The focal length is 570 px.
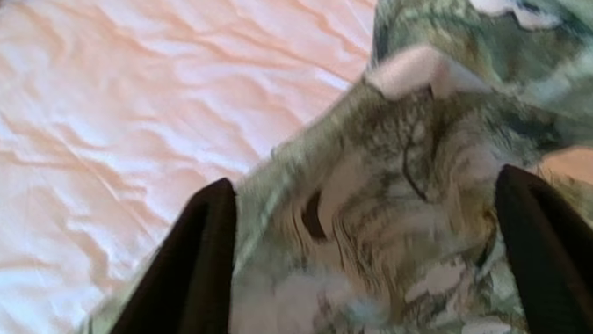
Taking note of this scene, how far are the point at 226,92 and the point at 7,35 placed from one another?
0.898ft

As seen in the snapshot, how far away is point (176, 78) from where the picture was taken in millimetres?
670

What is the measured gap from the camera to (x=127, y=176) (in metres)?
0.609

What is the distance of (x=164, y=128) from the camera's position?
638mm

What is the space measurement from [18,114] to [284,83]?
295mm

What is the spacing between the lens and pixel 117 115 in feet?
2.117

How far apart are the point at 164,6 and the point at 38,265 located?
0.353 m

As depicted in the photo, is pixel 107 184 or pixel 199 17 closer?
pixel 107 184

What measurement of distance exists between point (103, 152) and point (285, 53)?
0.788 ft

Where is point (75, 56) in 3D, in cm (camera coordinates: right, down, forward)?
(-25.7, -12.7, 68.4)

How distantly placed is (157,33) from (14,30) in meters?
0.169

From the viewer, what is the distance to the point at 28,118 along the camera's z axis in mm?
639

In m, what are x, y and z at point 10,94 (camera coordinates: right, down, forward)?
(-0.318, -0.080, 0.654)

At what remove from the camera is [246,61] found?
26.98 inches

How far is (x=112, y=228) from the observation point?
0.575 meters

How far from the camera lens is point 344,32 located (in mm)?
710

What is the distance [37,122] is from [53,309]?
0.218m

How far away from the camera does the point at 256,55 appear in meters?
0.691

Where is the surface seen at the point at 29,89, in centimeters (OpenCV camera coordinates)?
(-29.9, -8.6, 65.8)
